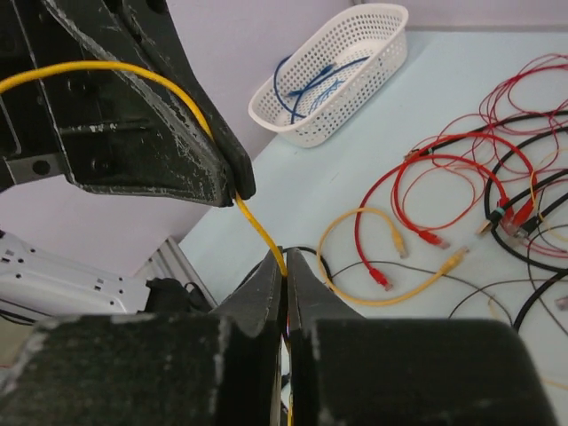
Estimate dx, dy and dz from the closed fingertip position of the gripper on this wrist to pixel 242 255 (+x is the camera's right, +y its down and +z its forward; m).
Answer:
(-0.084, 0.059, 0.509)

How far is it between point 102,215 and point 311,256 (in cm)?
46.8

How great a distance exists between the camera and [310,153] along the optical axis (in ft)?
2.342

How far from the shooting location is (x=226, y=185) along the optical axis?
3.84 inches

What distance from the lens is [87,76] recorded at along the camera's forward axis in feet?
0.421

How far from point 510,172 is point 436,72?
0.925 ft

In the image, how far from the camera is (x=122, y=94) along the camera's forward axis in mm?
116

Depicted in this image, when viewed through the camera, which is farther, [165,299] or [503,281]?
[165,299]

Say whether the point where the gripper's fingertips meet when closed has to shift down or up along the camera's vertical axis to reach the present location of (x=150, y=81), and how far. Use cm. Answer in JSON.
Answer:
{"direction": "up", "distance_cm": 5.7}

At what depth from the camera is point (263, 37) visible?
763 mm

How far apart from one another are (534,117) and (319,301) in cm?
54.5

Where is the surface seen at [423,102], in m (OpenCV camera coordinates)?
(0.244, -0.202, 0.619)

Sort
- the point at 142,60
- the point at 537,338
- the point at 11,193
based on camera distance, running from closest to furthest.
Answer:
the point at 142,60
the point at 537,338
the point at 11,193

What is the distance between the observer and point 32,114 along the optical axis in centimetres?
13.3

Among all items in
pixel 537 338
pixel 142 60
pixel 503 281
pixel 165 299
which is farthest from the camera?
pixel 165 299

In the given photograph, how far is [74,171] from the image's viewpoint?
0.133m

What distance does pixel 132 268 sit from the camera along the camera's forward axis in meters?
0.819

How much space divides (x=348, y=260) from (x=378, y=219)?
0.079 meters

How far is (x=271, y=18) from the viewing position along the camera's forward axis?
2.470ft

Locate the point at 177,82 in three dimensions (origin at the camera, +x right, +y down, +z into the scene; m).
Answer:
(-0.034, -0.041, 0.107)

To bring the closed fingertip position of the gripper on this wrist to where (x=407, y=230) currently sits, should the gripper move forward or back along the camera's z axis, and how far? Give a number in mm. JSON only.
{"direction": "forward", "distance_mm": 348}

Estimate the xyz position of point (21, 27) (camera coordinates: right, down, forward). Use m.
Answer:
(-0.091, -0.064, 0.117)

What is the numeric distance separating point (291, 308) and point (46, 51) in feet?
0.405

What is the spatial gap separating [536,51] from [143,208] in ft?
2.600

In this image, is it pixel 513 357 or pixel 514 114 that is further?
pixel 514 114

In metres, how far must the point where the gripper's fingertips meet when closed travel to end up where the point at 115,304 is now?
0.395
